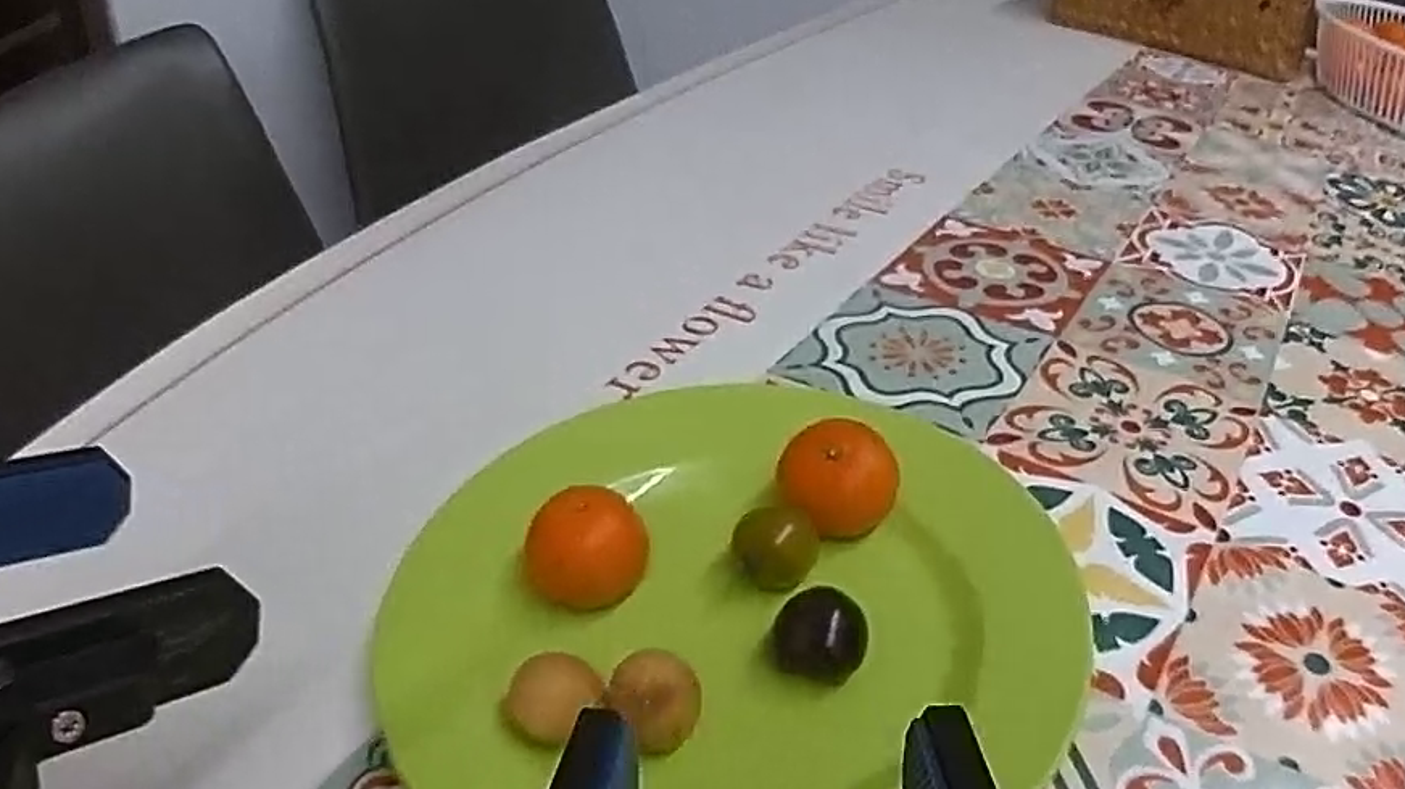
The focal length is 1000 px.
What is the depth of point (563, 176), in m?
0.607
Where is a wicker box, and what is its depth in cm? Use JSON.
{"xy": [1207, 2], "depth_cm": 78.2}
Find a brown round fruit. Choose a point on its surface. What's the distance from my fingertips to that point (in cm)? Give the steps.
Where the fingertips would meet: pixel (779, 741), depth: about 12.9 cm
Brown round fruit: pixel (653, 685), depth: about 26.6 cm
Ahead = object depth - fingertip depth = 26.6 - 12.9 = 13.7 cm
Right of the fingertips: about -3.3 cm
Down from the fingertips: about 2.3 cm
Straight-line distance = sqrt(ahead^2 + right^2 + down^2) = sqrt(13.7^2 + (-3.3)^2 + 2.3^2) = 14.3 cm
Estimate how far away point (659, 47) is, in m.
1.386
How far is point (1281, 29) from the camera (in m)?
0.753
